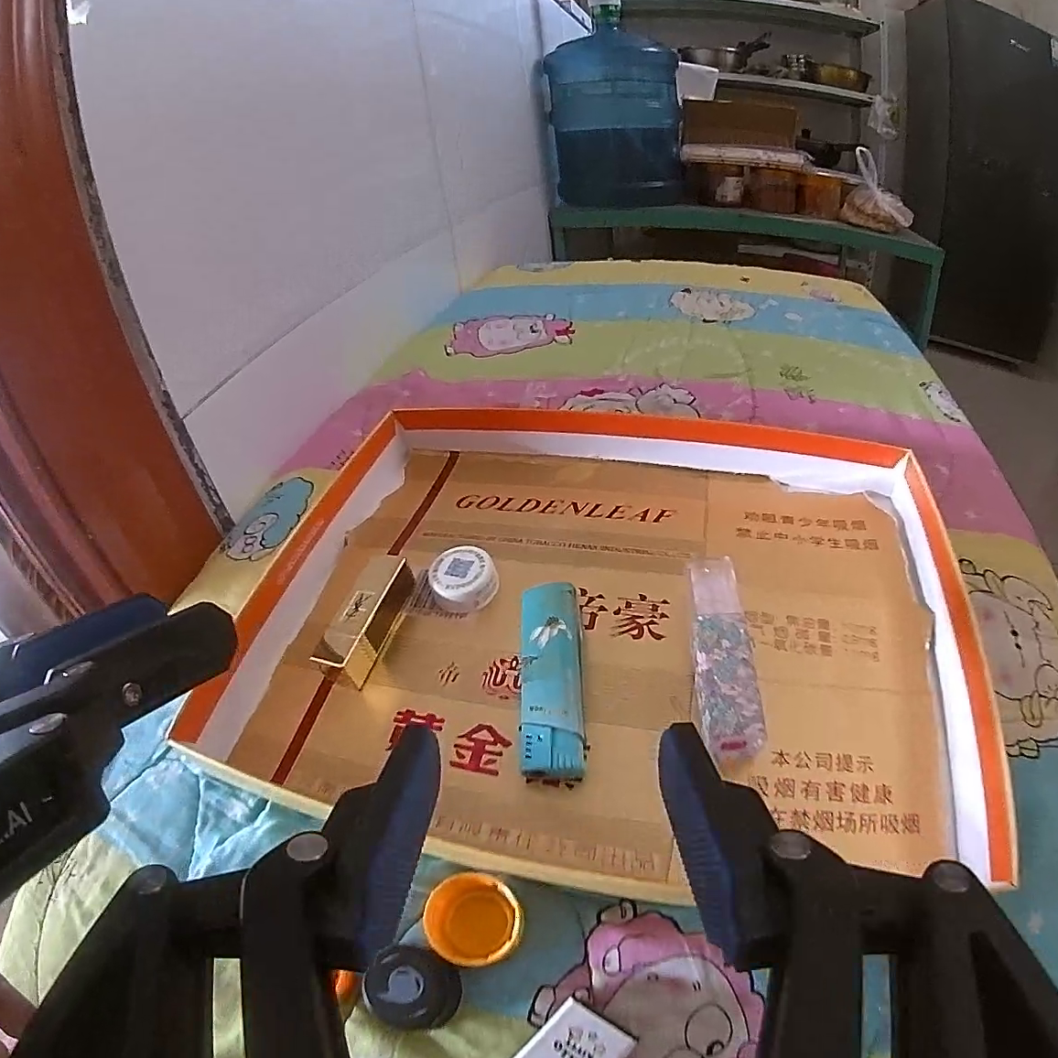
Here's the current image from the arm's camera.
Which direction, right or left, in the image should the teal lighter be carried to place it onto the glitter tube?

Right

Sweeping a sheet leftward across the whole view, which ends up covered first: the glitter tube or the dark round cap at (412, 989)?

The glitter tube

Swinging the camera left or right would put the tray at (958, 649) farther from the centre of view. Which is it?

Left

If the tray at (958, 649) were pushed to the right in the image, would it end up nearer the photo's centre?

No

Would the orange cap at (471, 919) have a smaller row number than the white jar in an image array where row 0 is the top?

No

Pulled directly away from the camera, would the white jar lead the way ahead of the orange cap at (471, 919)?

Yes

